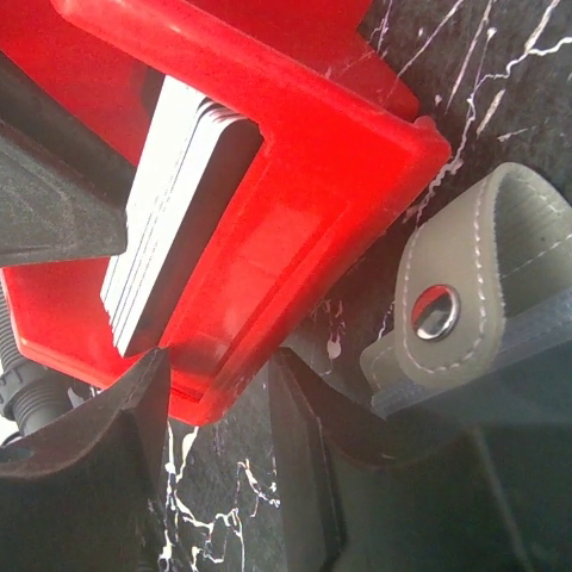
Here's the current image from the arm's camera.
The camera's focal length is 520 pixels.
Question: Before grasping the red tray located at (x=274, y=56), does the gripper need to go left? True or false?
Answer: False.

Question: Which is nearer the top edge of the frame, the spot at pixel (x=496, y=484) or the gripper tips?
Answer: The gripper tips.

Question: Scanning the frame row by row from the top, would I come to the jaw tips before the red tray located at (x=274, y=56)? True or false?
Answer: False.

